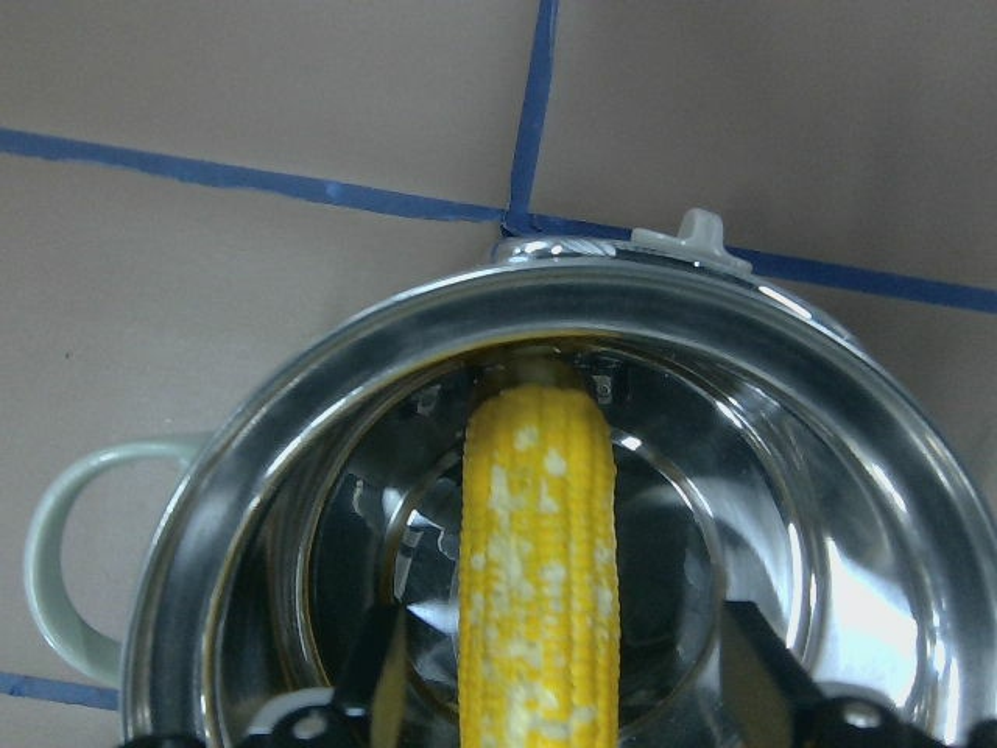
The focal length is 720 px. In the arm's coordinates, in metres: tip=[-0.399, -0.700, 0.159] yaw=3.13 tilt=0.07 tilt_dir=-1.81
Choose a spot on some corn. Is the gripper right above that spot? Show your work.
Corn: pixel (538, 666)
Where the gripper would land: (542, 560)
Gap right in the image ~ -0.002 m
Gap up in the image ~ -0.032 m
Image right, in the arm's axes = (cos(yaw), sin(yaw)) = (cos(3.13), sin(3.13)) = (-1.000, 0.012)
Image up, in the arm's axes = (-sin(yaw), cos(yaw)) = (-0.012, -1.000)
Move = gap right * image right + gap up * image up = -0.002 * (-1.000, 0.012) + (-0.032) * (-0.012, -1.000) = (0.002, 0.032) m
Target = tip + move = (-0.399, -0.700) + (0.002, 0.032) = (-0.397, -0.668) m
Length of the move = sqrt(0.002**2 + 0.032**2) = 0.032 m
Lined up (within 0.02 m)? 0.032 >= 0.02, so no
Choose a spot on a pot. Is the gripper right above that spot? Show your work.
Pot: pixel (787, 483)
Where the gripper would land: (542, 560)
Gap right in the image ~ 0.086 m
Gap up in the image ~ 0.015 m
Image right, in the arm's axes = (cos(yaw), sin(yaw)) = (cos(3.13), sin(3.13)) = (-1.000, 0.012)
Image up, in the arm's axes = (-sin(yaw), cos(yaw)) = (-0.012, -1.000)
Move = gap right * image right + gap up * image up = 0.086 * (-1.000, 0.012) + 0.015 * (-0.012, -1.000) = (-0.086, -0.014) m
Target = tip + move = (-0.399, -0.700) + (-0.086, -0.014) = (-0.485, -0.714) m
Length of the move = sqrt((-0.086)**2 + (-0.014)**2) = 0.087 m
Lined up (within 0.02 m)? 0.087 >= 0.02, so no
